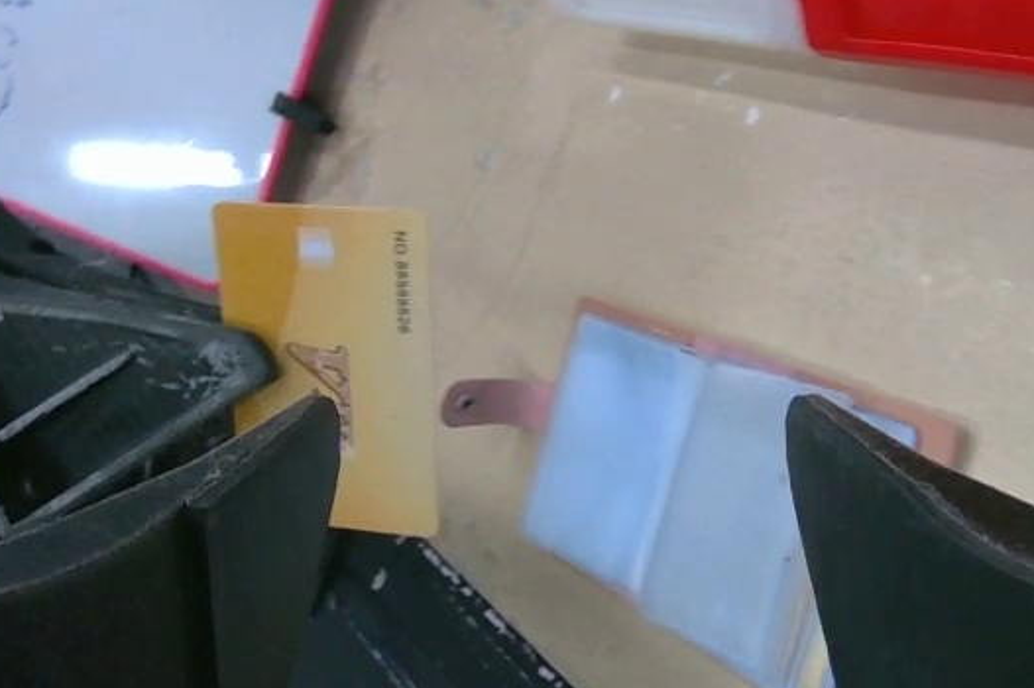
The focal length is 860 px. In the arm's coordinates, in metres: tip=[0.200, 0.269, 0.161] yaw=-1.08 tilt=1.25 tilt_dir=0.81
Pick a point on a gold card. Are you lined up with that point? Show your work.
Gold card: at (325, 286)
Spot straight below the gripper: (911, 454)
Error right in the image ≈ -0.071 m
Error up in the image ≈ 0.035 m
Image right, in the arm's axes = (cos(yaw), sin(yaw)) = (cos(-1.08), sin(-1.08)) = (0.471, -0.882)
Image up, in the arm's axes = (-sin(yaw), cos(yaw)) = (0.882, 0.471)
Move = error right × image right + error up × image up = -0.071 × (0.471, -0.882) + 0.035 × (0.882, 0.471) = (-0.003, 0.079) m
Goal = tip + move = (0.200, 0.269) + (-0.003, 0.079) = (0.197, 0.348) m
Length of the move = √((-0.003)² + 0.079²) = 0.079 m
Lined up (within 0.02 m)? 0.079 ≥ 0.02, so no
